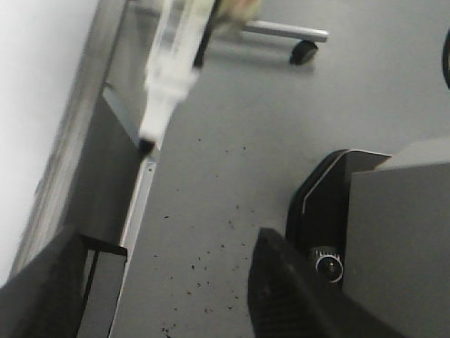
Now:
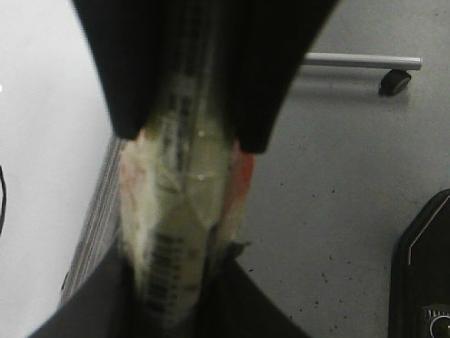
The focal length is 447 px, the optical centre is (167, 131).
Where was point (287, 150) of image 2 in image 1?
[206, 109]
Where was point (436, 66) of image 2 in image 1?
[339, 40]
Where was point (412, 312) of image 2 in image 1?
[302, 252]
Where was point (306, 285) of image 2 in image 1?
[215, 231]
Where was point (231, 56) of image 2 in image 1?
moved
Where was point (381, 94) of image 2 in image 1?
[291, 62]
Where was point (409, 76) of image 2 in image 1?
[316, 48]
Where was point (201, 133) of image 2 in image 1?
moved
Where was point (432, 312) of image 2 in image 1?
[318, 252]
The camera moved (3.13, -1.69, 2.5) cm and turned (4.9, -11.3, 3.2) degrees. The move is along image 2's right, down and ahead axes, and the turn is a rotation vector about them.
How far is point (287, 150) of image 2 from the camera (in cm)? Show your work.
In image 1: (206, 109)
Lens distortion: small
With the camera's turn undone = (206, 109) rotated by (-4.9, 11.3, -3.2) degrees = (297, 142)
Parallax in x = 297 − 287 = 10 px
Pixels from centre = 297 − 167 = 130 px
Depth = (focal length × move right − pixels from centre × move ahead) / parallax = (447 × 3.13 − 130 × 2.5) / 10 = (1399.11 − 325) / 10 = 1074.11 / 10 = 107.4 cm
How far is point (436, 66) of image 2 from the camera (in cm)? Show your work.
In image 1: (339, 40)
Lens distortion: small
With the camera's turn undone = (339, 40) rotated by (-4.9, 11.3, -3.2) degrees = (441, 59)
Parallax in y = 59 − 66 = -7 px, too small to triangulate
Depth ≈ 106.0 cm
